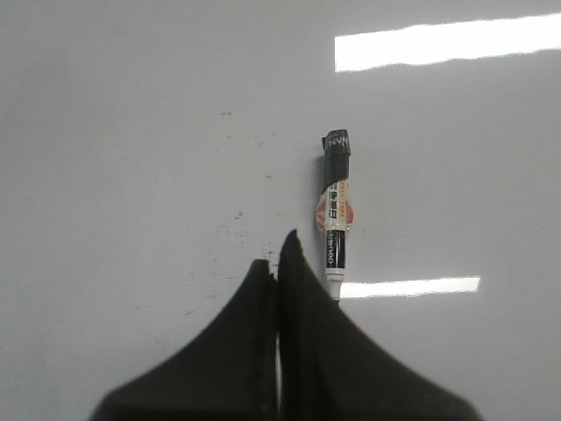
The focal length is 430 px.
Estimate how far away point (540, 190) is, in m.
0.35
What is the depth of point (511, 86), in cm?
37.5
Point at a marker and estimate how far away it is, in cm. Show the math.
Pixel: (334, 210)
Endpoints: (316, 215), (352, 215)
Apparent span = 352 - 316 = 36 px
Actual span: about 2.9 cm
Distance from the camera = focal length * actual span / apparent span = 430 * 2.9 / 36 = 34.6 cm
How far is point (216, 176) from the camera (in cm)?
36.2
